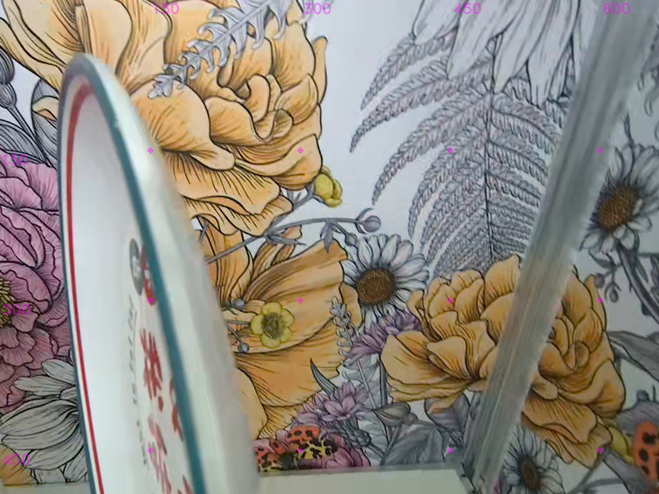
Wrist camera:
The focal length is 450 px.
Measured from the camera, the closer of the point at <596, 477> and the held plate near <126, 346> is the held plate near <126, 346>.
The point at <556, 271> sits 61.3 cm from the camera.
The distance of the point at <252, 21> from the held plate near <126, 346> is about 37.7 cm.
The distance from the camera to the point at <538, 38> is 52.8 cm.
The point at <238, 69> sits 47.0 cm from the camera.
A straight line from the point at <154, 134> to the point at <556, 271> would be 51.1 cm long.
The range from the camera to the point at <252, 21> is 45.8 cm.
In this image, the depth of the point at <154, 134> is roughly 47.3 cm.
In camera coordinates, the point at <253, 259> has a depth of 55.3 cm.
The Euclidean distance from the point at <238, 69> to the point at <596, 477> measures 59.6 cm.
